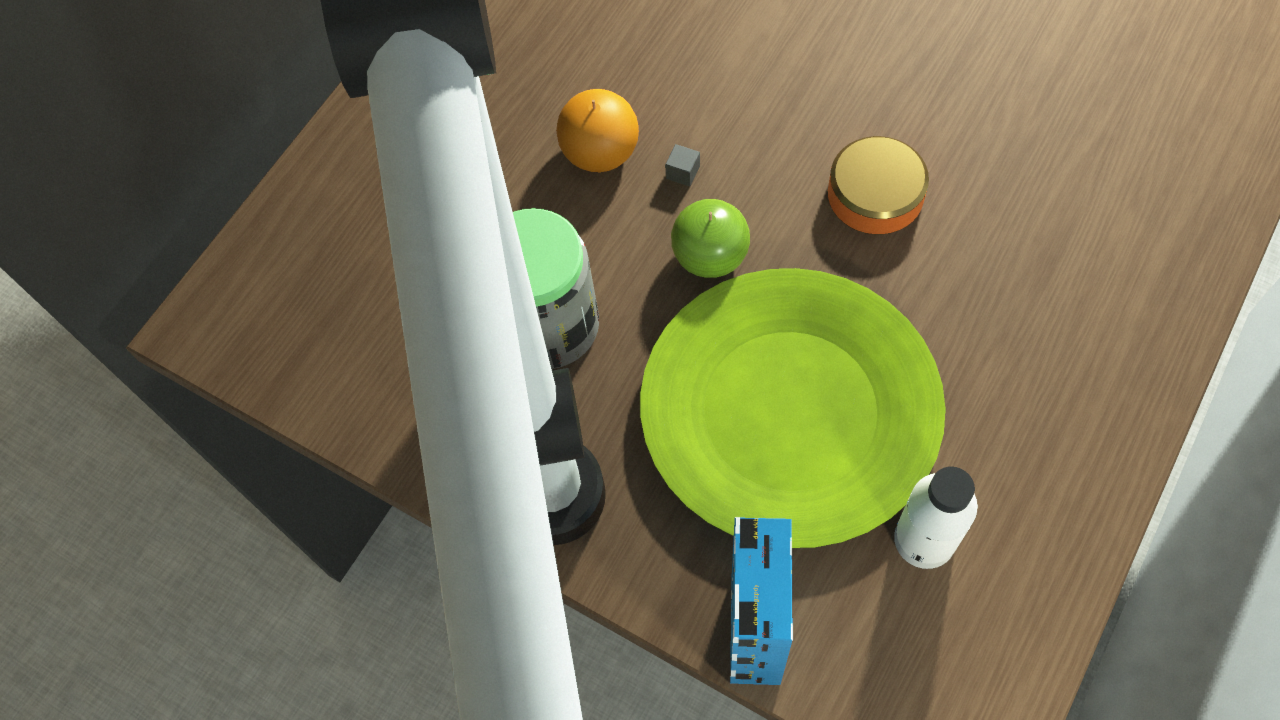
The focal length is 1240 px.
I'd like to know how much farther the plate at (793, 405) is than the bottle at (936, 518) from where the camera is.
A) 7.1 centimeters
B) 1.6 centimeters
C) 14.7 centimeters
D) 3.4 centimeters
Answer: C
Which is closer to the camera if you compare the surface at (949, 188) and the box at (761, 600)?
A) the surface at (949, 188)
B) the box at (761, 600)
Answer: B
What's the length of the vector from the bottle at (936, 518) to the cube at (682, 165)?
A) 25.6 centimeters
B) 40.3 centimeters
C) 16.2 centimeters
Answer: B
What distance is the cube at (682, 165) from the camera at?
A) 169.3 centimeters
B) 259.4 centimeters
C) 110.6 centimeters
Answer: C
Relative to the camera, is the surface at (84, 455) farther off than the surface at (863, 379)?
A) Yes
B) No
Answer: A
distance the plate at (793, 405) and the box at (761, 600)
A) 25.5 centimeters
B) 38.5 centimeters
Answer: A
